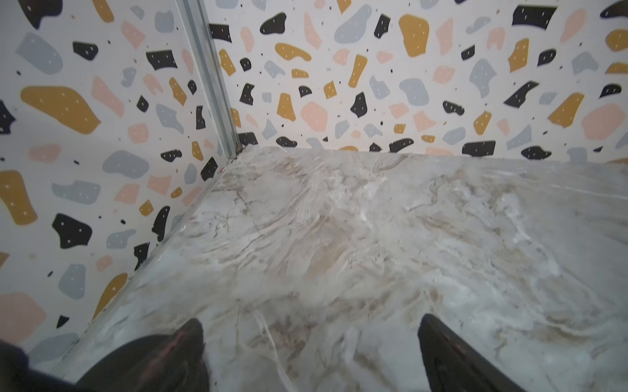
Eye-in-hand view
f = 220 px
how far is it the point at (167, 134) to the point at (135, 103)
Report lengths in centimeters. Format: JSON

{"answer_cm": 6.1}

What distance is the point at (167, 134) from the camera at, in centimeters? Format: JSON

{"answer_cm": 36.6}

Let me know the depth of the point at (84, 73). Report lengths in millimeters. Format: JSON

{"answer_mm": 253}

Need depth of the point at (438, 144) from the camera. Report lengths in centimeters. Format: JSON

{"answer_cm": 44.8}

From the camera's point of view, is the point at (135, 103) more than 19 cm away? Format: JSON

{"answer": true}

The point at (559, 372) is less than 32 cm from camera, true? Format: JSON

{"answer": true}

